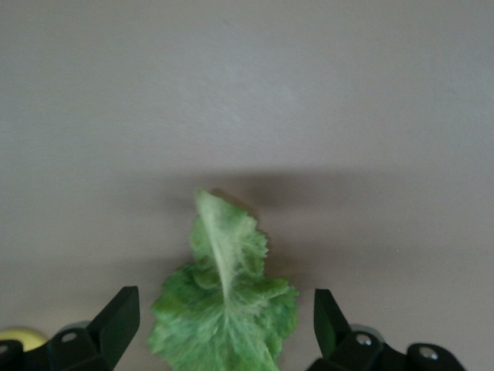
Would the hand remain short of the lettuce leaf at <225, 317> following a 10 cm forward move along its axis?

no

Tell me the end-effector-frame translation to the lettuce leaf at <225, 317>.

0.7 cm left; 4.9 cm down; 6.3 cm forward

